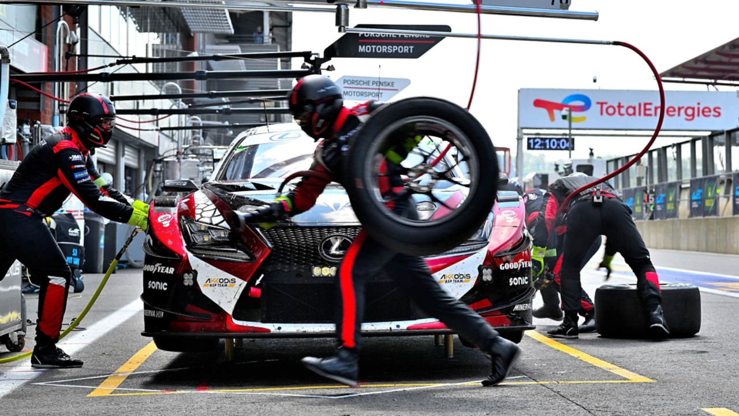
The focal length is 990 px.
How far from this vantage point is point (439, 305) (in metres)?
4.52

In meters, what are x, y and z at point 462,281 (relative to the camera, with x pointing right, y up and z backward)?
(0.53, -0.42, -5.65)

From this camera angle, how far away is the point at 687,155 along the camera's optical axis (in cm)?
3572

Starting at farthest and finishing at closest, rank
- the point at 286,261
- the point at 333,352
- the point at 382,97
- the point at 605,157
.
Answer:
the point at 605,157 → the point at 382,97 → the point at 333,352 → the point at 286,261

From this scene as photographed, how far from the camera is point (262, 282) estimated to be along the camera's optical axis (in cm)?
547

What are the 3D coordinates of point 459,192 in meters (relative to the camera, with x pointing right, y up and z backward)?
(0.42, 0.07, -4.65)

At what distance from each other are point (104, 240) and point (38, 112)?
8.78 ft

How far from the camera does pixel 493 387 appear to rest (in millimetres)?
5238

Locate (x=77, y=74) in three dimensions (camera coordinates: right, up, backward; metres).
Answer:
(-4.02, 1.83, -13.59)

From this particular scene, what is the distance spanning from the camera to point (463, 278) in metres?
5.66

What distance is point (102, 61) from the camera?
21.4m

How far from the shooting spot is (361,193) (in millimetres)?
4184

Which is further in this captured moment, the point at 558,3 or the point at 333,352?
the point at 558,3

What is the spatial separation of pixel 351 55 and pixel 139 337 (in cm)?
354

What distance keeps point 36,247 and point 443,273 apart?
269cm

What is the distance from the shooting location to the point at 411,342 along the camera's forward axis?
7.51 metres

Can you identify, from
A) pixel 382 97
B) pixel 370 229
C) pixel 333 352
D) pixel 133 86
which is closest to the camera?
pixel 370 229

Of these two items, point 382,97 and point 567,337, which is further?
point 382,97

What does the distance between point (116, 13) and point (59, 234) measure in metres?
11.9

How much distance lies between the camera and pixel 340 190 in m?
6.21

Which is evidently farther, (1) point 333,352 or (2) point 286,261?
(1) point 333,352

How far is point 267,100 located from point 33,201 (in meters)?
7.87

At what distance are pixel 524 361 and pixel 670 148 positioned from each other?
34.4 m
